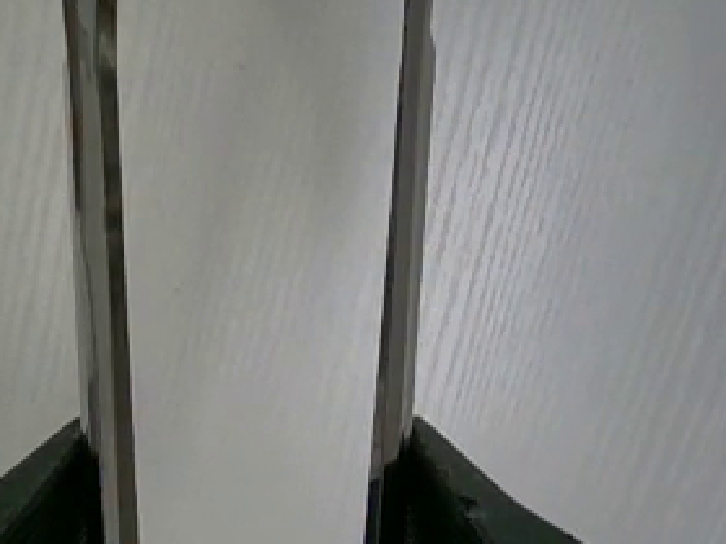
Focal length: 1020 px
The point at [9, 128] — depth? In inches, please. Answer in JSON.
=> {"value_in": 9.9}
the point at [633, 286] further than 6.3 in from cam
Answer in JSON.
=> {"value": true}
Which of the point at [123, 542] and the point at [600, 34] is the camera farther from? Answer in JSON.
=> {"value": "point at [123, 542]"}
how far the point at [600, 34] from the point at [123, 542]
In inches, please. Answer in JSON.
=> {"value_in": 7.5}
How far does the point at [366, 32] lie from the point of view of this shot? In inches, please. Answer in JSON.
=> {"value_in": 9.7}
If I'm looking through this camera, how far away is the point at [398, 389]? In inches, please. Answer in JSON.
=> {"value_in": 10.9}
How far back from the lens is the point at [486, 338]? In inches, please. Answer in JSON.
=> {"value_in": 10.8}
